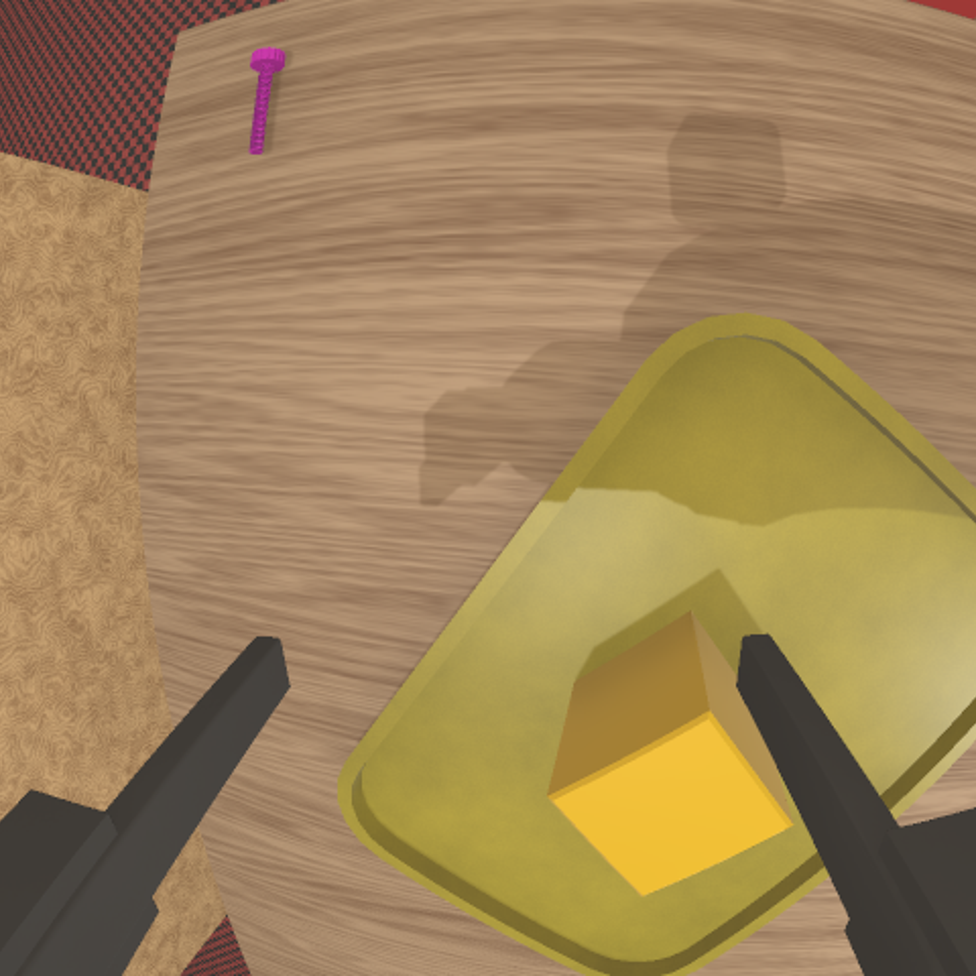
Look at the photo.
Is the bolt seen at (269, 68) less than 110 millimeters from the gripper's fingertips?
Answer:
No
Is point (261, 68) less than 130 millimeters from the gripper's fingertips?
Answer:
No
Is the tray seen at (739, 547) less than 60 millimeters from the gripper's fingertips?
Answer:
No
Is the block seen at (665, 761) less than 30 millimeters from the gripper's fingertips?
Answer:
No
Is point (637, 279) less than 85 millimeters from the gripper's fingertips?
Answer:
No
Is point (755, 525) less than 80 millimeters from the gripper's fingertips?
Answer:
No
